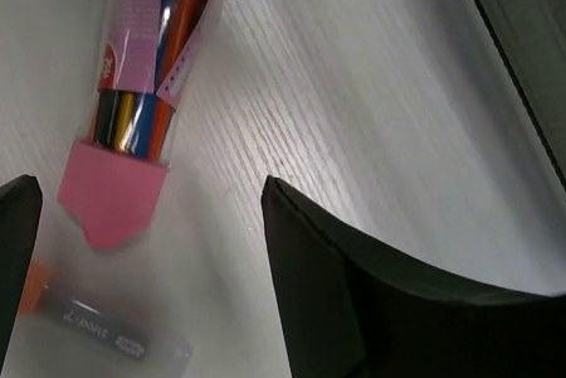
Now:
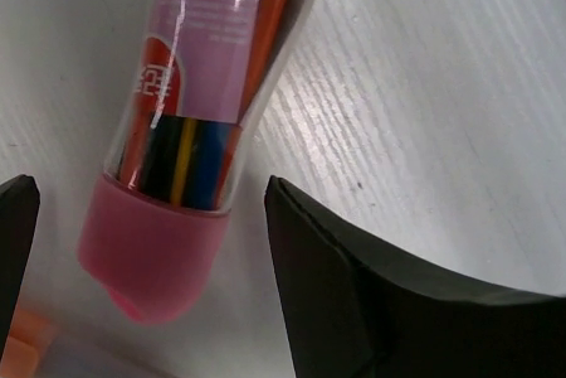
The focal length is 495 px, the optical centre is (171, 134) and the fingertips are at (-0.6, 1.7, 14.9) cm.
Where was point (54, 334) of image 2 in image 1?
[50, 276]
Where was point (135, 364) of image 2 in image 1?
[111, 299]
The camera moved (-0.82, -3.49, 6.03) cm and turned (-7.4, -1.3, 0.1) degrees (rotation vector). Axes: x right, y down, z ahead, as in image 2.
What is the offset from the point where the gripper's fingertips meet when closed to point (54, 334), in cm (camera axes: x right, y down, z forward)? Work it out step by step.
Same point in image 1: (50, 276)
Lens distortion: small
Corrected for the turn = (50, 276) rotated by (7.4, 1.3, -0.1) degrees = (65, 209)
Parallax in y = 209 - 334 = -125 px
Pixels from centre = 209 - 134 = 75 px
Depth = (focal length * move down - pixels from centre * move ahead) / parallax = (495 * (-3.49) - 75 * 6.03) / (-125) = (-1727.55 - 452.25) / (-125) = -2179.8 / (-125) = 17.4 cm
Right of the camera = (x - centre x) * depth / focal length = (54 - 171) * 17.4 / 495 = -4.1 cm
Down from the camera = (y - centre y) * depth / focal length = (334 - 134) * 17.4 / 495 = 7.0 cm
From the fingertips = (right, down, depth) - fingertips = (-4.1, 7.0, 17.4) - (-0.6, 1.7, 14.9) = (-3.5, 5.3, 2.5) cm
Between the fingers? no
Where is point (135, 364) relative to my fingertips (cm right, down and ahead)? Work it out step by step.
Same point in image 1: (111, 299)
Lens distortion: small
Corrected for the turn = (111, 299) rotated by (7.4, 1.3, -0.1) degrees = (124, 230)
Parallax in y = 230 - 364 = -134 px
Pixels from centre = 230 - 134 = 96 px
Depth = (focal length * move down - pixels from centre * move ahead) / parallax = (495 * (-3.49) - 96 * 6.03) / (-134) = (-1727.55 - 578.88) / (-134) = -2306.43 / (-134) = 17.2 cm
Right of the camera = (x - centre x) * depth / focal length = (135 - 171) * 17.2 / 495 = -1.3 cm
Down from the camera = (y - centre y) * depth / focal length = (364 - 134) * 17.2 / 495 = 8.0 cm
From the fingertips = (right, down, depth) - fingertips = (-1.3, 8.0, 17.2) - (-0.6, 1.7, 14.9) = (-0.7, 6.3, 2.3) cm
Between the fingers? no
